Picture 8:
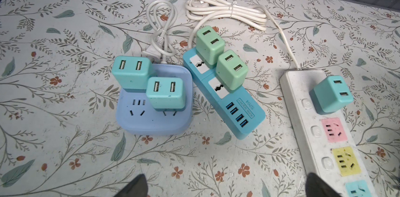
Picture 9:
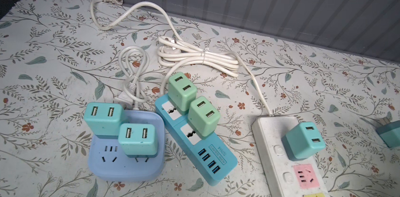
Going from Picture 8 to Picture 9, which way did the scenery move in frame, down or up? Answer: Down
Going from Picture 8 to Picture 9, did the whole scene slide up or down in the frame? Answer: Down
